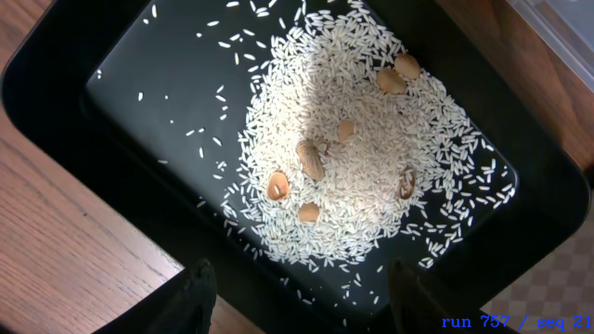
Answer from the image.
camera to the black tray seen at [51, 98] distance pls Somewhere near 17 centimeters.
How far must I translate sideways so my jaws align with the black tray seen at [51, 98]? 14 centimeters to the left to line up with the black tray seen at [51, 98].
